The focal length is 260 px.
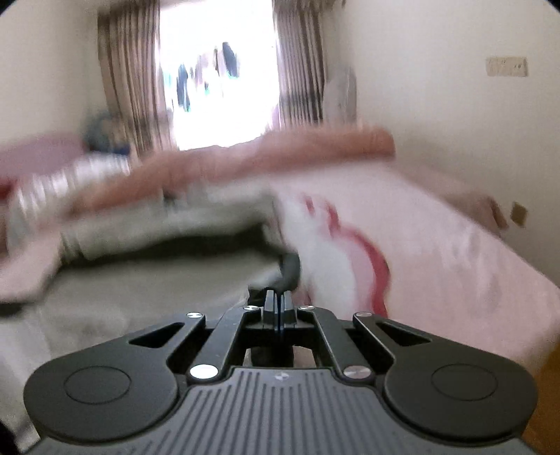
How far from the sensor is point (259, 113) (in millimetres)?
2766

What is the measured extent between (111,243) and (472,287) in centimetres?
63.5

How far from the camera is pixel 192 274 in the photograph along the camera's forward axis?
0.38 m

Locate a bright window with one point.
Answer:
(217, 81)

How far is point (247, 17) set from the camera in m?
2.12

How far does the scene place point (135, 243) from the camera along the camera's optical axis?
1.468 ft

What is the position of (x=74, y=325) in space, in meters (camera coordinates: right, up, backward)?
(-0.275, -0.115, -0.246)

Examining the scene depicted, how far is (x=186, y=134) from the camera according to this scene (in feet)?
8.28

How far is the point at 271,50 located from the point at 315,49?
59.8cm

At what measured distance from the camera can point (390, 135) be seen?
0.94m

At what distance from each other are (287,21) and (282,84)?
2.418ft

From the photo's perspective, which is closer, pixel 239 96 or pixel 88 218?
pixel 88 218

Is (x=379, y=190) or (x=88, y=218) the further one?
(x=88, y=218)

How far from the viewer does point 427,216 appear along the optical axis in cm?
46.1

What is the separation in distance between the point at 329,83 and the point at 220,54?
1.34m

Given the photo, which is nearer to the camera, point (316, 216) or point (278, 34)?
point (316, 216)

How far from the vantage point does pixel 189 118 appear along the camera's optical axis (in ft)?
8.74

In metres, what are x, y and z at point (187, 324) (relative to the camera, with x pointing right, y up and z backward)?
(-0.031, -0.028, -0.078)
